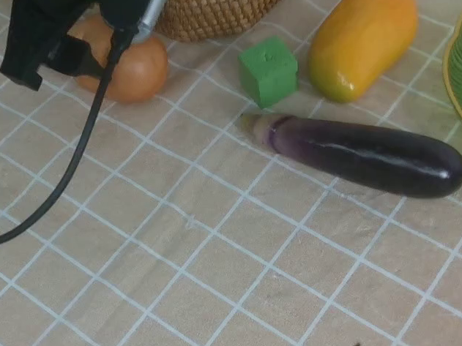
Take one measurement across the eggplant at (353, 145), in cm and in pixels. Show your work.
Physical span ≈ 4.0 cm
Edge pixels: (346, 179), (359, 124)
Apparent span = √((359 − 346)² + (179 − 124)²) = 57 px
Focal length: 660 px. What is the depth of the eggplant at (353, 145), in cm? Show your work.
Depth = focal length × physical span / apparent span = 660 × 4.0 / 57 = 46.3 cm
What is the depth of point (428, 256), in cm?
45.8
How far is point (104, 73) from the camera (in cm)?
46.4
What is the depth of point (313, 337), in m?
0.437
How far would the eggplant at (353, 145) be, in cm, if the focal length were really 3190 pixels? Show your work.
Depth = focal length × physical span / apparent span = 3190 × 4.0 / 57 = 223.9 cm
